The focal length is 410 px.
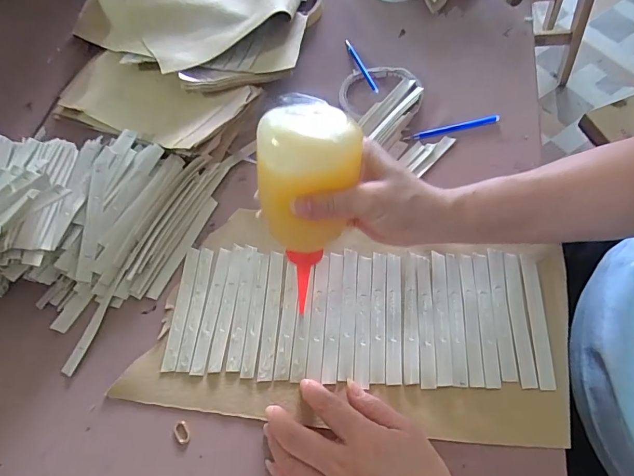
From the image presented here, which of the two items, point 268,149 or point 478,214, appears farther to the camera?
point 478,214

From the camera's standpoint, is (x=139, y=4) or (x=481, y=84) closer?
(x=481, y=84)

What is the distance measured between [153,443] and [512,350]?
11.93 inches

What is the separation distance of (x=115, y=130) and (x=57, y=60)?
0.19 meters

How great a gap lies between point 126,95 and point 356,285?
34.8 centimetres

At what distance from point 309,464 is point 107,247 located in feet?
0.87

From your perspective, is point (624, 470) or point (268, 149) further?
point (624, 470)

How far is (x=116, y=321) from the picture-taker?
15.19 inches

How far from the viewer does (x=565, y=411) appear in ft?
0.98

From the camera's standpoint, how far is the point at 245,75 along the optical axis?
1.535ft

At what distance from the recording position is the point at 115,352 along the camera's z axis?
0.37 meters

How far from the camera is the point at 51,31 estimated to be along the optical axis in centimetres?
57.5

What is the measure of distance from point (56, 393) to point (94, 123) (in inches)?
11.31

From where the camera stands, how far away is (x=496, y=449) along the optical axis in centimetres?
29.5

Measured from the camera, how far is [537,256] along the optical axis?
35.5 centimetres

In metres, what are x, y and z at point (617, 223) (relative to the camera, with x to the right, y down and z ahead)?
(0.246, -0.012, 0.313)

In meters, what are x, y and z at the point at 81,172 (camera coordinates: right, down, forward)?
(-0.222, -0.062, 0.409)

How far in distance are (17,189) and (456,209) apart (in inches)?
14.08

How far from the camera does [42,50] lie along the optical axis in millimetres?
571

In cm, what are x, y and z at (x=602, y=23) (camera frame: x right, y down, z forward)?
(96.1, -72.1, 130.2)

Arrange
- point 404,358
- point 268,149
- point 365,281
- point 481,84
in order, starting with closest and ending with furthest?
point 268,149 < point 404,358 < point 365,281 < point 481,84

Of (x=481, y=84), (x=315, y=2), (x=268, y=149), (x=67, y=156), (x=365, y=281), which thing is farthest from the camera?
(x=315, y=2)

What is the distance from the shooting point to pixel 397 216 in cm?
28.1
